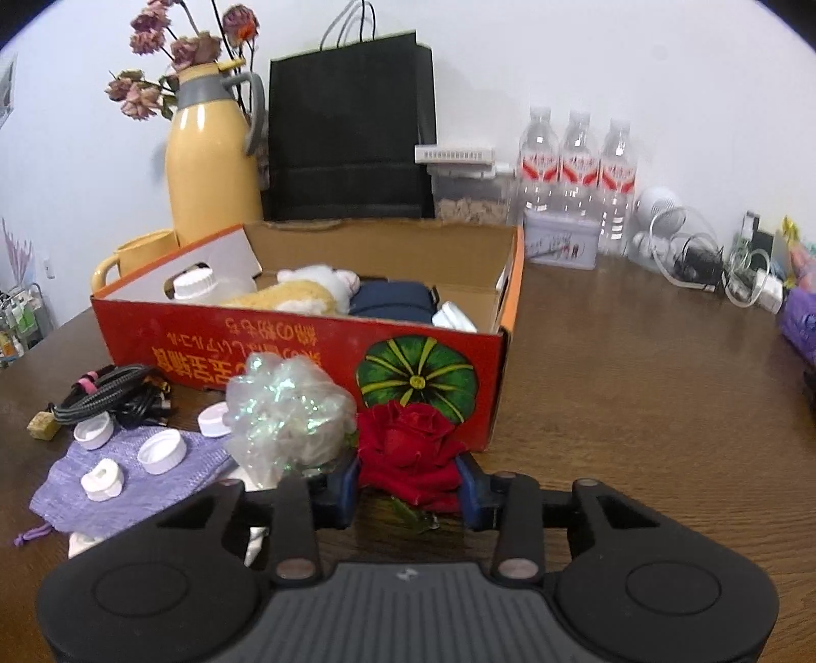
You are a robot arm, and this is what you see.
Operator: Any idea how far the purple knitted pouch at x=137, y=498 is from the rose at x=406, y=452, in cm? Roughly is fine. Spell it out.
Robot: fifteen centimetres
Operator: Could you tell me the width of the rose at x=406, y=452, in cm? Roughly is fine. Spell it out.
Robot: three centimetres
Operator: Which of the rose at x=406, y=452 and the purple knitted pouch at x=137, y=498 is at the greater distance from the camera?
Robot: the purple knitted pouch
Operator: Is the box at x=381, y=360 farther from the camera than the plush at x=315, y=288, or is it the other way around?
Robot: the plush
